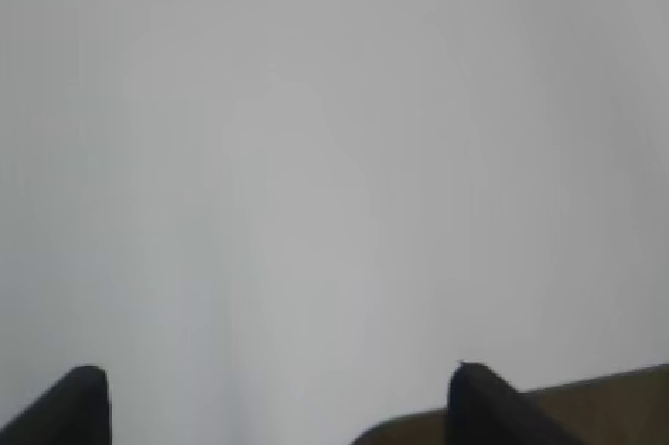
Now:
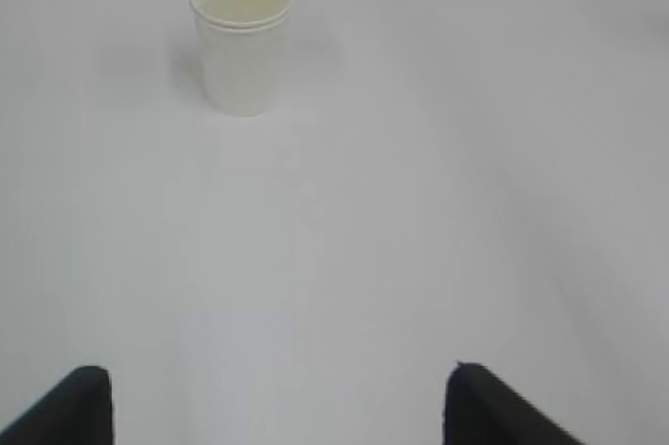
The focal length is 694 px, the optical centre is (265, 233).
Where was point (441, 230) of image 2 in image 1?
[508, 121]
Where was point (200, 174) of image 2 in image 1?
[239, 56]
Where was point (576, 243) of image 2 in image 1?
[659, 134]
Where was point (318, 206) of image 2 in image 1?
[371, 94]
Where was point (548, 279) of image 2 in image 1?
[624, 176]
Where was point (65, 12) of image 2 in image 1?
out of view
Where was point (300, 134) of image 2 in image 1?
[351, 6]
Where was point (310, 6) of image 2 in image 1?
out of view
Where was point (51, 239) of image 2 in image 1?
[83, 134]
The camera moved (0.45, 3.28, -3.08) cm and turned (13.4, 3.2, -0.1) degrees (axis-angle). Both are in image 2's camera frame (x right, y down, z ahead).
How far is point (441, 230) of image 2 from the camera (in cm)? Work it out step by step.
Same point in image 1: (508, 121)
Lens distortion: small
With the camera's turn undone = (508, 121) rotated by (-13.4, -3.2, 0.1) degrees = (463, 285)
Parallax in y = 285 - 230 = 55 px
Pixels from centre = 285 - 233 = 52 px
Depth = (focal length × move down - pixels from centre × move ahead) / parallax = (694 × 3.28 - 52 × (-3.08)) / 55 = (2276.32 - (-160.16)) / 55 = 2436.48 / 55 = 44.3 cm
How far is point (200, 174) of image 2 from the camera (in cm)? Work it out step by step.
Same point in image 1: (239, 56)
Lens distortion: small
With the camera's turn undone = (239, 56) rotated by (-13.4, -3.2, 0.1) degrees = (201, 222)
Parallax in y = 222 - 174 = 48 px
Pixels from centre = 222 - 233 = -11 px
Depth = (focal length × move down - pixels from centre × move ahead) / parallax = (694 × 3.28 - (-11) × (-3.08)) / 48 = (2276.32 - 33.88) / 48 = 2242.44 / 48 = 46.7 cm
